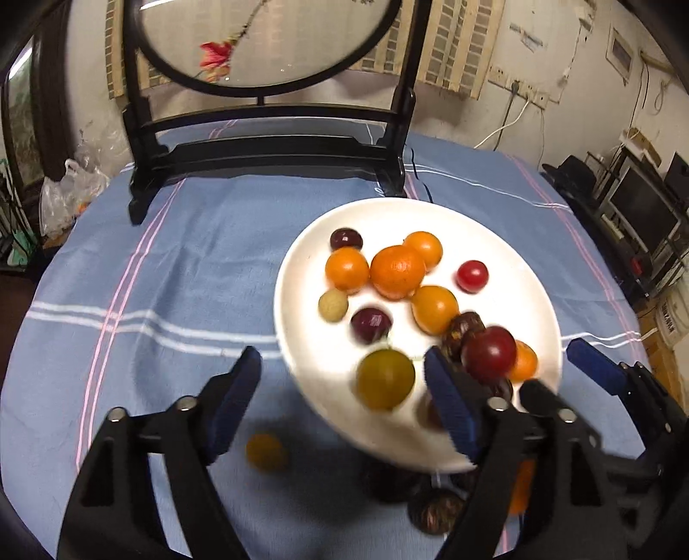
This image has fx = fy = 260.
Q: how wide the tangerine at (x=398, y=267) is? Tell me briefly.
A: Close to 4.4 cm.
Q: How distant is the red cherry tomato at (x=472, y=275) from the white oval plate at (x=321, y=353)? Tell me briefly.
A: Somewhere around 15.0 cm.
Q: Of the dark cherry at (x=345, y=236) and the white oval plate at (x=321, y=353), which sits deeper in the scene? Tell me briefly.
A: The dark cherry is the farther one.
